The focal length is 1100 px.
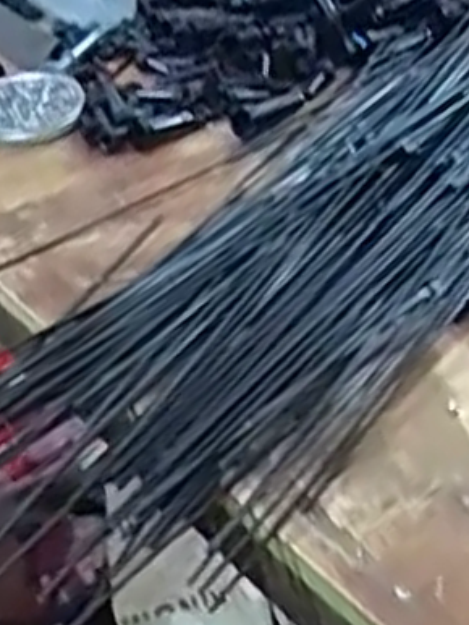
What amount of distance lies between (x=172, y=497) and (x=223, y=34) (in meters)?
0.46

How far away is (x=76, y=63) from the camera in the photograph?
842 mm

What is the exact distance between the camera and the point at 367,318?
60.0 cm

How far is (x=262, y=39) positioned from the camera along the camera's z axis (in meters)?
0.86

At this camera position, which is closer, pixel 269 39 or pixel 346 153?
pixel 346 153

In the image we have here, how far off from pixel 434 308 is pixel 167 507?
0.622 ft

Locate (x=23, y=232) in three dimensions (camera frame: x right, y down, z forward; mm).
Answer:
(-134, -51, 690)

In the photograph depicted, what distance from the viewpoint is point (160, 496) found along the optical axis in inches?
20.31

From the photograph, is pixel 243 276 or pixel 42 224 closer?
pixel 243 276

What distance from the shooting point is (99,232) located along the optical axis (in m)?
0.69

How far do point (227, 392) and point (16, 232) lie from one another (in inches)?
8.20

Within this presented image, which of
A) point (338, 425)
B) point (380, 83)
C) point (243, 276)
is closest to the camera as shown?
point (338, 425)

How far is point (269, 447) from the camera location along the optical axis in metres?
0.54

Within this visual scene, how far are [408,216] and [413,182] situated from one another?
0.03 m

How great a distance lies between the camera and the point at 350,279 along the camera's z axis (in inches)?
24.47

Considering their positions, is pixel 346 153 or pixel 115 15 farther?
pixel 115 15

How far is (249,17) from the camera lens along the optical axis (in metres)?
0.88

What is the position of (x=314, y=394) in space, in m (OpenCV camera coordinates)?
(0.040, 0.041, 0.564)

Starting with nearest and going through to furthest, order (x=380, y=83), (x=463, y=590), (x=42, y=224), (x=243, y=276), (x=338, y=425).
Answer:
1. (x=463, y=590)
2. (x=338, y=425)
3. (x=243, y=276)
4. (x=42, y=224)
5. (x=380, y=83)

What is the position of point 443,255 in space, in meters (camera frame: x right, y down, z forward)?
(0.116, -0.032, 0.630)

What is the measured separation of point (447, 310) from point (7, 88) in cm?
39.2

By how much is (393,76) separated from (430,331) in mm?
289

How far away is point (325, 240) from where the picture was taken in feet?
2.12
